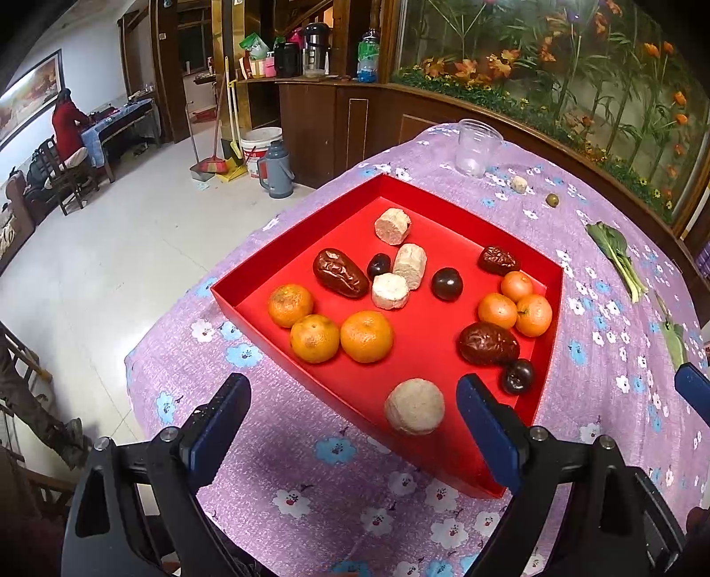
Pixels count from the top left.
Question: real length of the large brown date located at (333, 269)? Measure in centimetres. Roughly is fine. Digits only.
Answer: 5

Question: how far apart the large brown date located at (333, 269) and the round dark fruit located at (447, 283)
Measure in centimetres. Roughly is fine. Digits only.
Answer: 9

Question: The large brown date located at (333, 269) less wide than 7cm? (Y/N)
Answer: Y

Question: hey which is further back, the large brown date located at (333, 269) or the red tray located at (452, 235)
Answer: red tray

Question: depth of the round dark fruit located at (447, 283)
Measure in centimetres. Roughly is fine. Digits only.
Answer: 22

